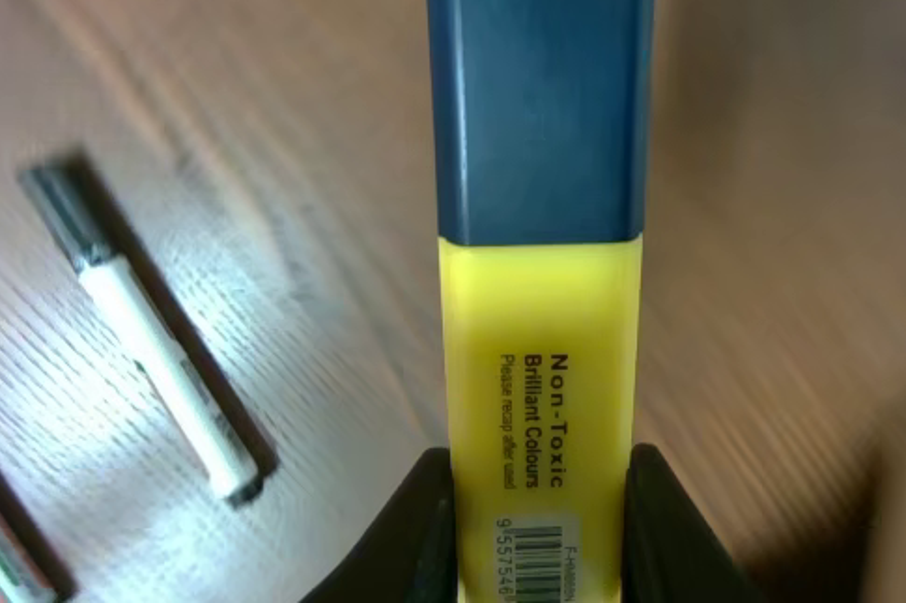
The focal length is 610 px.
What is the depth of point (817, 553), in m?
0.27
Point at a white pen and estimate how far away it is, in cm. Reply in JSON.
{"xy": [135, 322], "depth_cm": 20.8}
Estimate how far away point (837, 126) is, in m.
0.24
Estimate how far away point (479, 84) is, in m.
0.06
